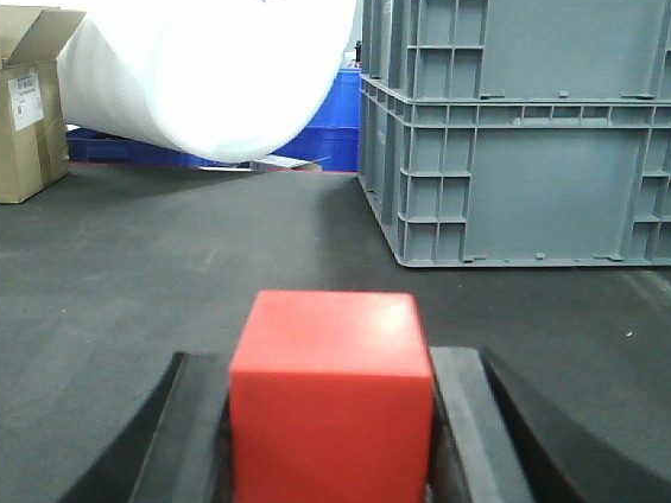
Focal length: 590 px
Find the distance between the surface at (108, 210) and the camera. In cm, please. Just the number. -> 106.1
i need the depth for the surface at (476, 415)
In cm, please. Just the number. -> 9.0
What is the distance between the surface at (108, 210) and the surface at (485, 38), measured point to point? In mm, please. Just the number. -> 709
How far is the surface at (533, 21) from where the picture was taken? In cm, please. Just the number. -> 72.6
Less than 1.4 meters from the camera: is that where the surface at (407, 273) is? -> Yes
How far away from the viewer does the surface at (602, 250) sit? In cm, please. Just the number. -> 82.7
